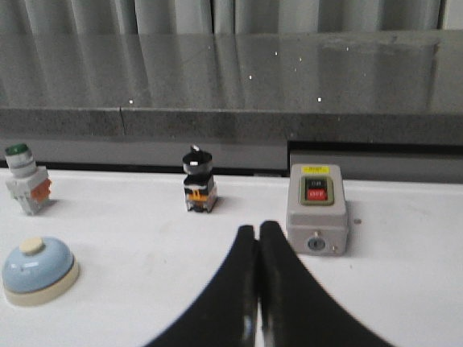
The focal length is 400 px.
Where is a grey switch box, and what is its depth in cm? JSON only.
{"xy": [317, 222], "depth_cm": 37.9}
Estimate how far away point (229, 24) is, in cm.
108.9
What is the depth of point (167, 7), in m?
1.130
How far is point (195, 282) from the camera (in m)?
0.371
